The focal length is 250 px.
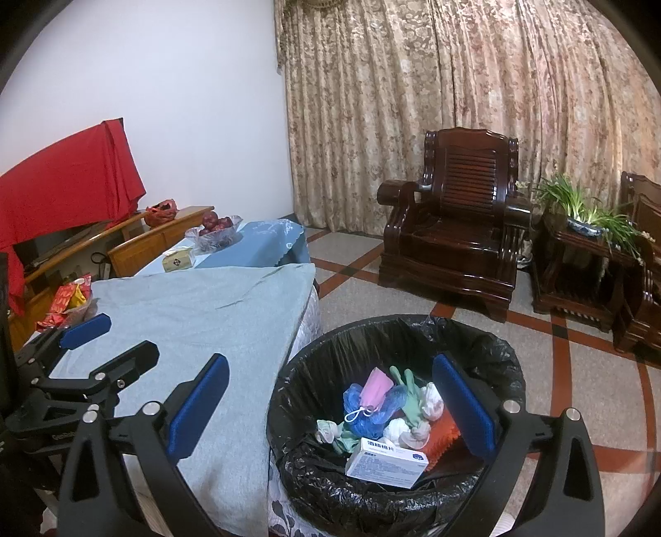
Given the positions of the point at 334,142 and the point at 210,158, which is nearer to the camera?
the point at 210,158

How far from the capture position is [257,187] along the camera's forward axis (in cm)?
237.2

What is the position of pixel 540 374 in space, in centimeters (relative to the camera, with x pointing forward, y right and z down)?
(76.3, 90.7, 39.9)

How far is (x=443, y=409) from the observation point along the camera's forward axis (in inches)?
12.97

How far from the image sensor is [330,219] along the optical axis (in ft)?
8.464

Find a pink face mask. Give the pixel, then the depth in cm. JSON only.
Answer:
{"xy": [374, 390], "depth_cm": 36.3}

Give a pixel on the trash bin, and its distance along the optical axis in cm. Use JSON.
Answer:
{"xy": [502, 351], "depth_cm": 29.7}

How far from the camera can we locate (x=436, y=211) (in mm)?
1670

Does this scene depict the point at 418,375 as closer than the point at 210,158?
Yes

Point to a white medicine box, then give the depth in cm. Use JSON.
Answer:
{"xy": [386, 463], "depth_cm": 26.9}

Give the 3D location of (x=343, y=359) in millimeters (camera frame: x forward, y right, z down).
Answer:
(414, 21, 131)

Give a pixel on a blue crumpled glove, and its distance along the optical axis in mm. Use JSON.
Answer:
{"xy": [382, 411], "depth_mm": 358}

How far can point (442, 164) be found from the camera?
1560 millimetres

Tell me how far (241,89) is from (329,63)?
0.898m

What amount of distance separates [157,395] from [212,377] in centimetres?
39.1

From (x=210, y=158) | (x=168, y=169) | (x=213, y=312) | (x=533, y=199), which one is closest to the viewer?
(x=213, y=312)

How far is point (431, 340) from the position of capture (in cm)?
40.6

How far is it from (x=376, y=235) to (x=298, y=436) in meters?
2.285

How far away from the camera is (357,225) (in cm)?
247.9

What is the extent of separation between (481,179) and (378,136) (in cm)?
99.7

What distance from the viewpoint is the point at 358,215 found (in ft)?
7.941
